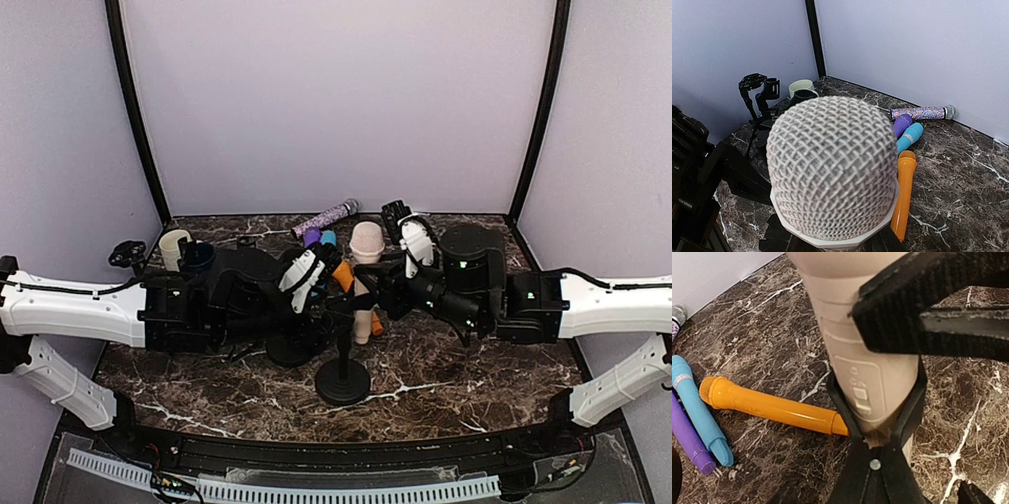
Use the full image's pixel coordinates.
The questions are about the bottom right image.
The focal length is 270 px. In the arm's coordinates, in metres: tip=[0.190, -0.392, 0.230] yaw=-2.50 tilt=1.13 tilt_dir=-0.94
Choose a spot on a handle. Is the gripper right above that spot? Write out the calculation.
Handle: pixel (851, 289)
Where the gripper would land: (878, 501)
Offset right in the picture ≈ -0.006 m
Offset up in the picture ≈ 0.035 m
Picture right, in the arm's axes = (cos(yaw), sin(yaw)) = (cos(-2.50), sin(-2.50)) = (-0.801, -0.598)
Picture up, in the arm's axes = (-sin(yaw), cos(yaw)) = (0.598, -0.801)
Move = offset right · picture right + offset up · picture up = -0.006 · (-0.801, -0.598) + 0.035 · (0.598, -0.801) = (0.026, -0.024) m
New position = tip + move = (0.190, -0.392) + (0.026, -0.024) = (0.216, -0.416) m
Distance to move = √(0.026² + (-0.024)²) = 0.035 m
Lined up (within 0.02 m)? 0.035 ≥ 0.02, so no
